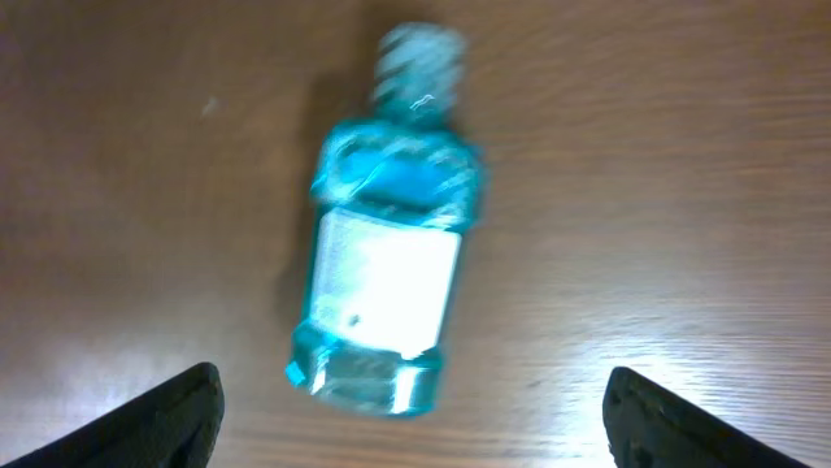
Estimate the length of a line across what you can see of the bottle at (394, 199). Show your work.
Real size ≈ 17.6 cm
Endpoints: (348, 408), (433, 25)
Apparent size = sqrt((433 - 348)^2 + (408 - 25)^2) = 392 px
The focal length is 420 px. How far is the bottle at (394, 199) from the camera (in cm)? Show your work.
Distance from the camera = focal length * real size / apparent size = 420 * 17.6 / 392 = 18.9 cm
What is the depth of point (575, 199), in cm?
20.7
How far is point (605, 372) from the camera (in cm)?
22.4
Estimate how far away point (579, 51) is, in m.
0.19
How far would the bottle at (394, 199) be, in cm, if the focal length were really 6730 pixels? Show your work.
Distance from the camera = focal length * real size / apparent size = 6730 * 17.6 / 392 = 302.2 cm
